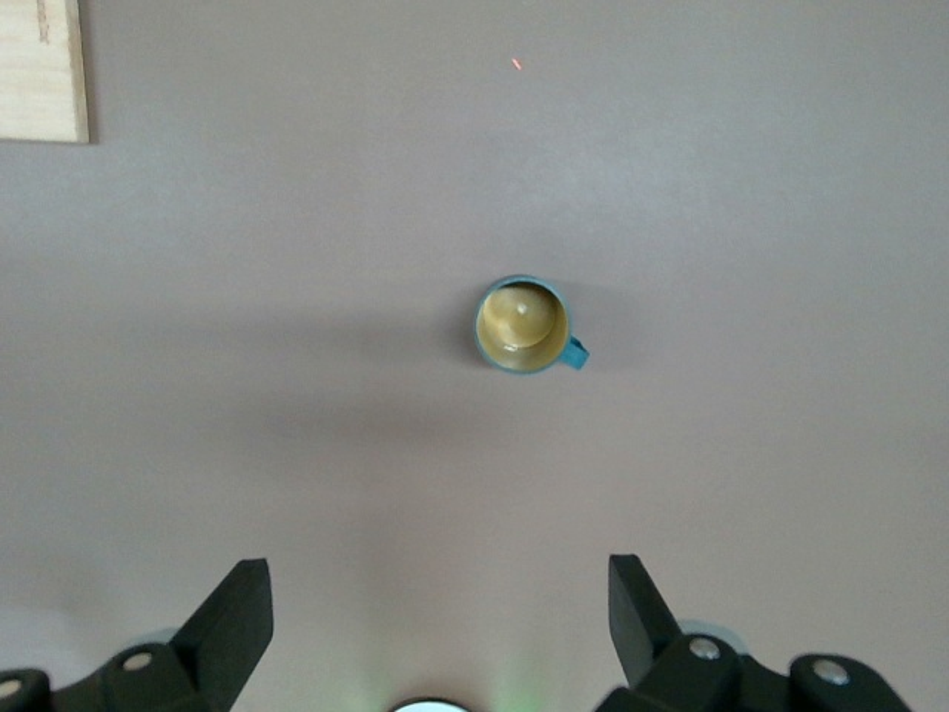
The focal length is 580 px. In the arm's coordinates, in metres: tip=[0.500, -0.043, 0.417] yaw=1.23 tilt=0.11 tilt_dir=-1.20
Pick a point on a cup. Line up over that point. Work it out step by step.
Cup: pixel (522, 325)
Going straight down, the gripper lands at: (496, 341)
Gap right in the image ≈ 0.025 m
Gap up in the image ≈ 0.015 m
Image right, in the arm's axes = (cos(yaw), sin(yaw)) = (cos(1.23), sin(1.23)) = (0.334, 0.942)
Image up, in the arm's axes = (-sin(yaw), cos(yaw)) = (-0.942, 0.334)
Move = gap right × image right + gap up × image up = 0.025 × (0.334, 0.942) + 0.015 × (-0.942, 0.334) = (-0.006, 0.029) m
Goal = tip + move = (0.500, -0.043) + (-0.006, 0.029) = (0.494, -0.014) m
Length of the move = √((-0.006)² + 0.029²) = 0.030 m
Lined up to begin with (within 0.02 m)? 0.030 ≥ 0.02, so no
